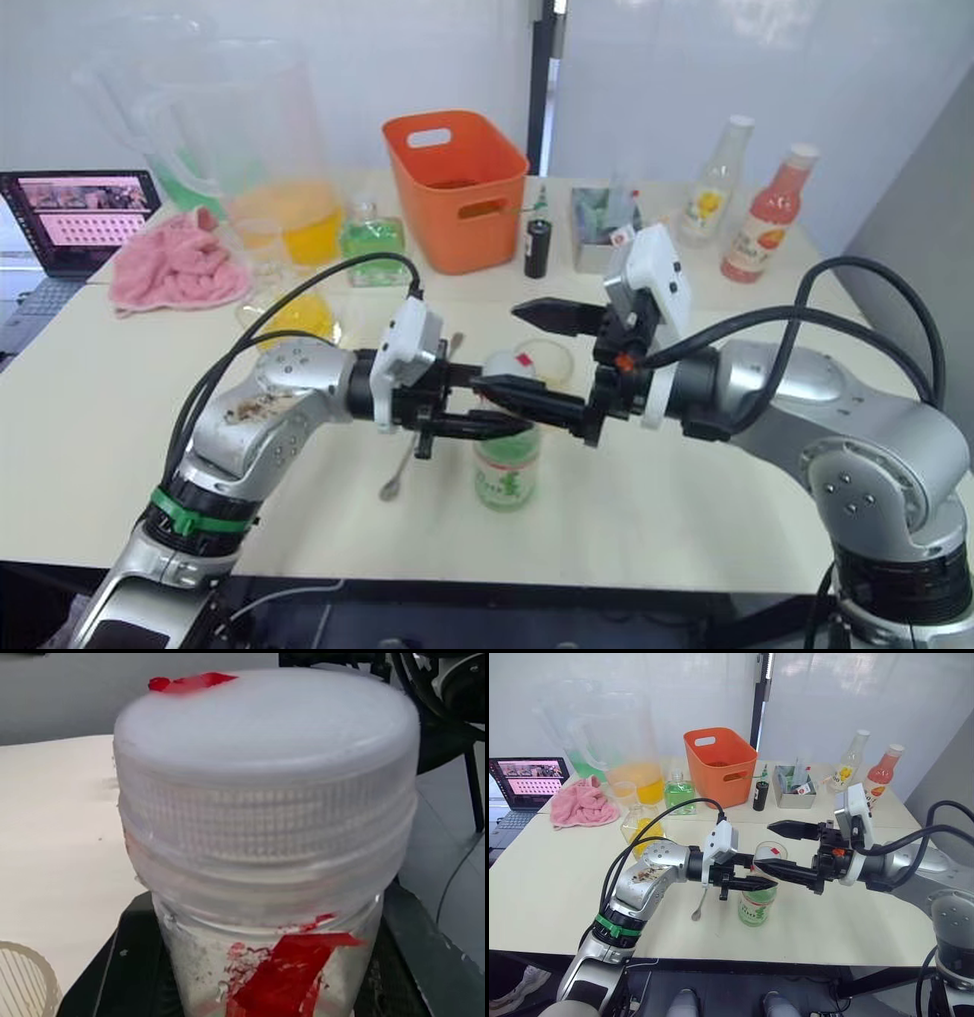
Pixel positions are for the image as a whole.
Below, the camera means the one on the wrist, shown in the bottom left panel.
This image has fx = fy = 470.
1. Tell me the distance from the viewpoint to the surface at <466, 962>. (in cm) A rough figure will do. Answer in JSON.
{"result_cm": 6}
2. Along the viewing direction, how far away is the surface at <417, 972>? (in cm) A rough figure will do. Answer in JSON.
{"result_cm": 6}
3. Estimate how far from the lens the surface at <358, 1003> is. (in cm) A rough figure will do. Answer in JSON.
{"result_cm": 7}
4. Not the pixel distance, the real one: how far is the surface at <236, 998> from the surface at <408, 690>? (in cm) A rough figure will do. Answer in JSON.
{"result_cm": 27}
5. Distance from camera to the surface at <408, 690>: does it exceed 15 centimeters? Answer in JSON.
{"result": true}
